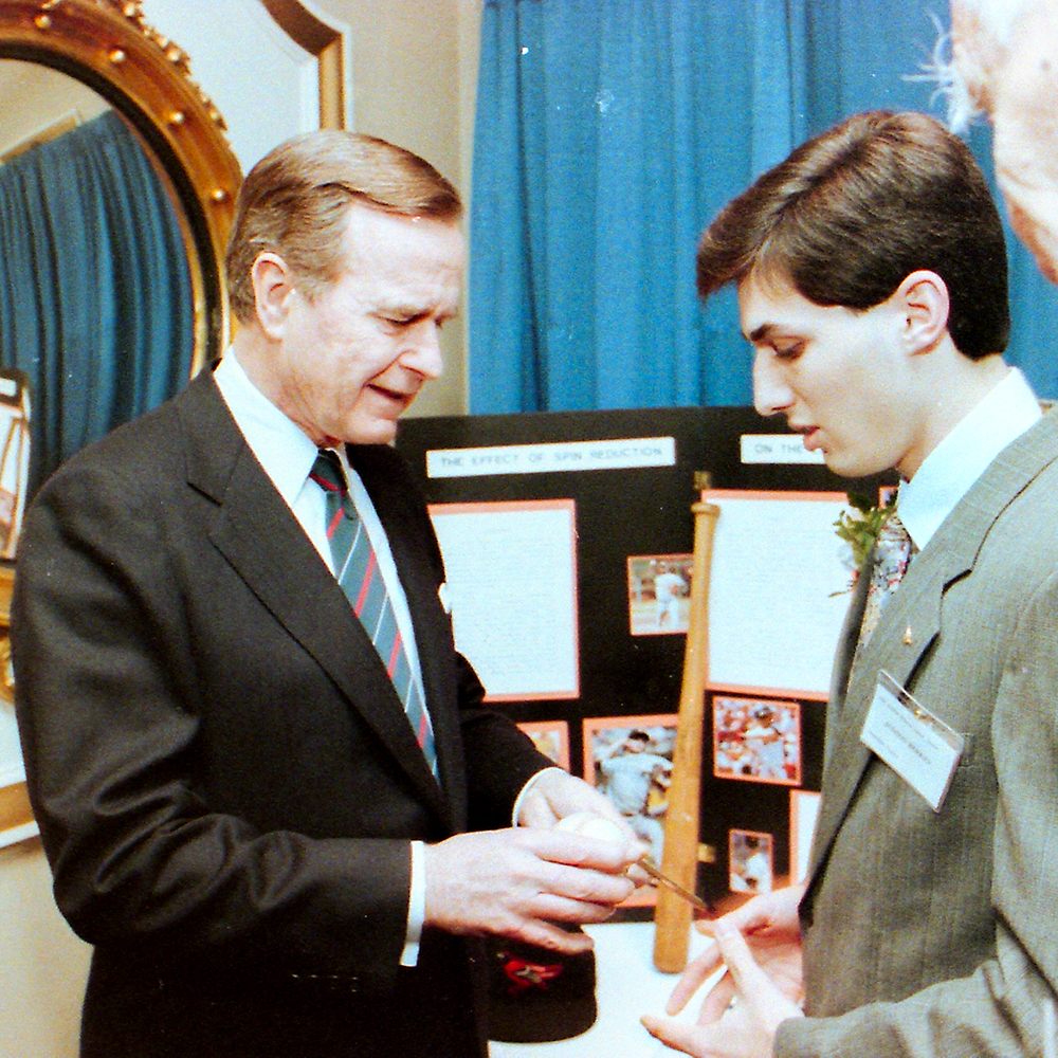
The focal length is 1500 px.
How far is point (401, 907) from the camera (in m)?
1.449
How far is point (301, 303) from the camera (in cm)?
156.8
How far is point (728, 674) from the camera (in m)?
2.137
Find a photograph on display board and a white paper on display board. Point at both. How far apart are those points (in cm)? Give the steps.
Photograph on display board: pixel (633, 772), depth ≈ 215.6 cm
White paper on display board: pixel (777, 591), depth ≈ 210.6 cm
Offset across the image ≈ 32.8 cm
Depth offset = 215.6 − 210.6 = 5.0 cm
Distance = √(offset across the image² + depth offset²) = √(32.8² + 5.0²) = 33.2 cm
